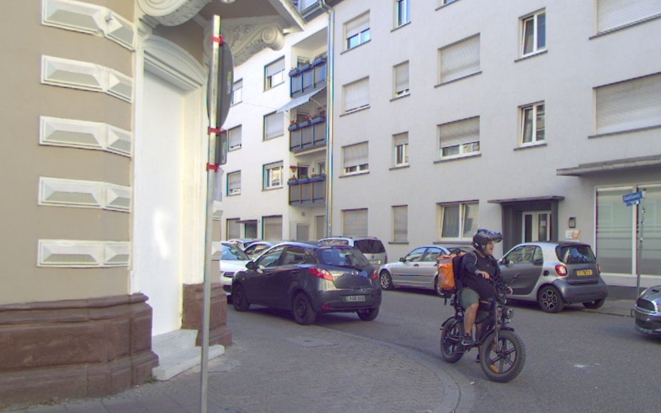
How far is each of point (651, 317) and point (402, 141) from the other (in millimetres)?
17150

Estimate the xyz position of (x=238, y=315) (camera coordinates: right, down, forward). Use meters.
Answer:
(-1.71, 1.95, 11.08)

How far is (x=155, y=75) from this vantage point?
735cm

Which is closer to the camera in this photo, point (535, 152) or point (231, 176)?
point (535, 152)

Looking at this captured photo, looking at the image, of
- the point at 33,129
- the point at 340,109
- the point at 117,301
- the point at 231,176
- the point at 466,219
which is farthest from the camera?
the point at 231,176

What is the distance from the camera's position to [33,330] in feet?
17.5

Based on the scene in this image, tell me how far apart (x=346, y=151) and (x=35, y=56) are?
2207 centimetres

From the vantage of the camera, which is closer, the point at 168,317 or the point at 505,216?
the point at 168,317

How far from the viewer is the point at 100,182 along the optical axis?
230 inches

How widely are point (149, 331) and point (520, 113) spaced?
15.2 m

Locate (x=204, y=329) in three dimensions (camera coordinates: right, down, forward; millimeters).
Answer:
(-1637, 1531, 7750)

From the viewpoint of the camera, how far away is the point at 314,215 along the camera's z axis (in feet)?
106

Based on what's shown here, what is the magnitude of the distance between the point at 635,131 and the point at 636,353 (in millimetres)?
9490

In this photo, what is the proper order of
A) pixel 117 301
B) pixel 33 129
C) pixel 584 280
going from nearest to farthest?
1. pixel 33 129
2. pixel 117 301
3. pixel 584 280

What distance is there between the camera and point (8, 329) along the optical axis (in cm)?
526

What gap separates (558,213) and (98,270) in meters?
14.7

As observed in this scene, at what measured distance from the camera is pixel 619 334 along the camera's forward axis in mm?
9251

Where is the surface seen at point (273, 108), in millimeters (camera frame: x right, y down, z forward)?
(-2940, -4849, 31292)

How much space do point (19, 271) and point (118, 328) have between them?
1.03 meters

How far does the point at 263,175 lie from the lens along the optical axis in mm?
34666

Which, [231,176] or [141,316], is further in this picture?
[231,176]

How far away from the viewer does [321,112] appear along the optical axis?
28.7 meters

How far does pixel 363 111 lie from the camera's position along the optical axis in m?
26.1
